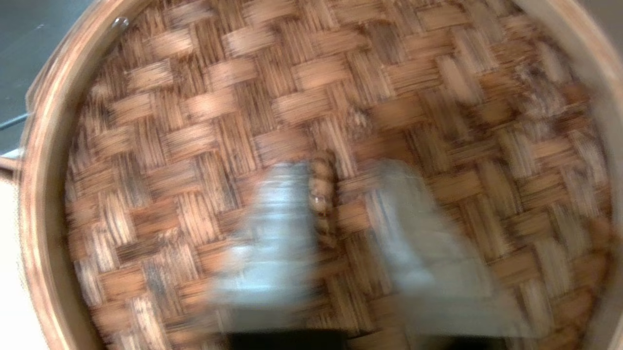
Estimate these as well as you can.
**Question:** So how far away from us is the spot at pixel 65,70 in this picture, in inches? Roughly is fine.
**Answer:** I'd say 5 inches.

**Question:** The spot at pixel 64,216 is how far from the camera, in inches? Roughly is fine.
**Answer:** It's about 6 inches away.

**Question:** how far the spot at pixel 118,84 from the spot at pixel 587,153
Give it in inches. Roughly is fine.
**Answer:** Around 8 inches.

**Question:** what is distance between the spot at pixel 608,261 and the spot at pixel 64,216
Give it in inches. Roughly is fine.
**Answer:** Straight line: 10 inches.

**Question:** does the spot at pixel 118,84 exceed 12 inches in distance from the camera
Yes or no?
**Answer:** no

